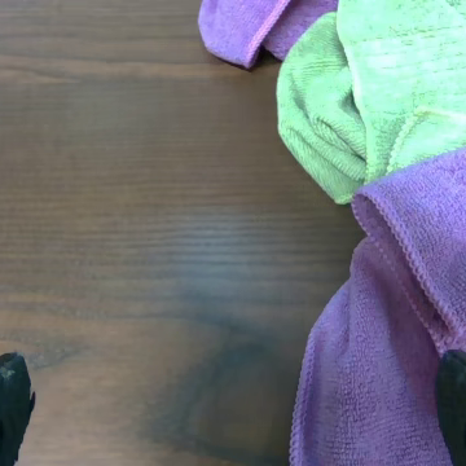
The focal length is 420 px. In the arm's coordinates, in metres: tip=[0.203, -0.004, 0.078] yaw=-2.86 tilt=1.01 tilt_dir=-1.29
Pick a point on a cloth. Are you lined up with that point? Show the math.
Cloth: pixel (407, 82)
Where the gripper would land, going straight down: (225, 437)
Error right in the image ≈ 0.092 m
Error up in the image ≈ 0.159 m
Image right, in the arm's axes = (cos(yaw), sin(yaw)) = (cos(-2.86), sin(-2.86)) = (-0.961, -0.278)
Image up, in the arm's axes = (-sin(yaw), cos(yaw)) = (0.278, -0.961)
Move = error right × image right + error up × image up = 0.092 × (-0.961, -0.278) + 0.159 × (0.278, -0.961) = (-0.044, -0.178) m
Goal = tip + move = (0.203, -0.004) + (-0.044, -0.178) = (0.159, -0.182) m
Length of the move = √((-0.044)² + (-0.178)²) = 0.183 m
Lined up (within 0.02 m)? 0.183 ≥ 0.02, so no
